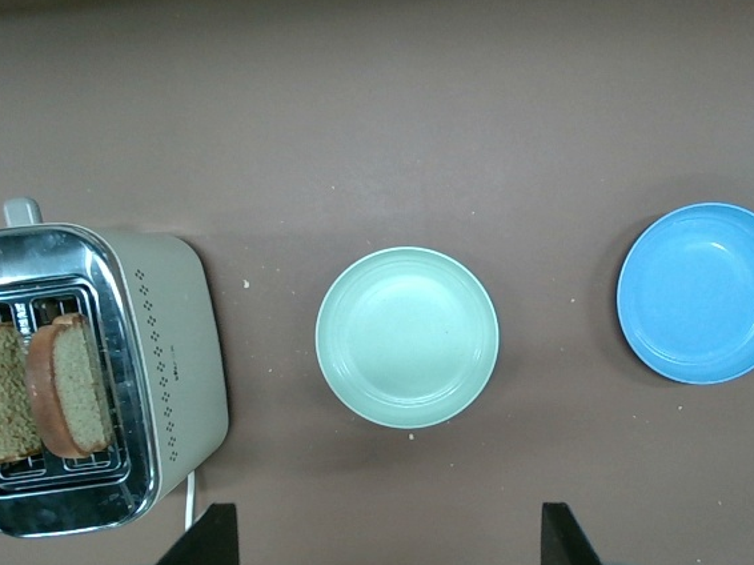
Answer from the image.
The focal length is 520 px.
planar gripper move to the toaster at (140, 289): Left 22.5 centimeters and up 6.3 centimeters
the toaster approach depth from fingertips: 26.8 centimeters
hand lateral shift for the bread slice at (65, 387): Left 24.9 centimeters
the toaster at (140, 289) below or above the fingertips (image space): Above
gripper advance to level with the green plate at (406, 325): 41.6 centimeters
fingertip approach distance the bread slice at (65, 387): 20.5 centimeters
